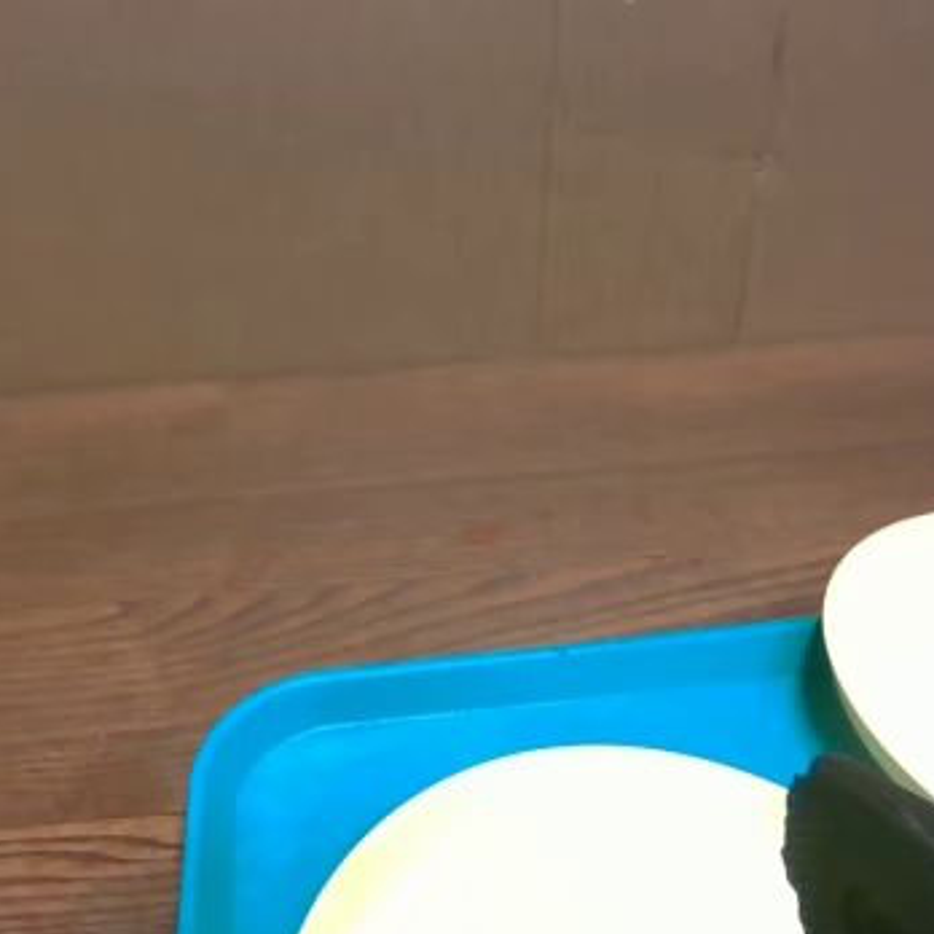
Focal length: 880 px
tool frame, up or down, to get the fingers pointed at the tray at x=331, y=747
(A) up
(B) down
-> B
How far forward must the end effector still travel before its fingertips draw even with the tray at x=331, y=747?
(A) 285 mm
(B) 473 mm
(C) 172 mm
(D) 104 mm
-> C
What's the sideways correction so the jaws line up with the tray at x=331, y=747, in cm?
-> left: 1.3 cm
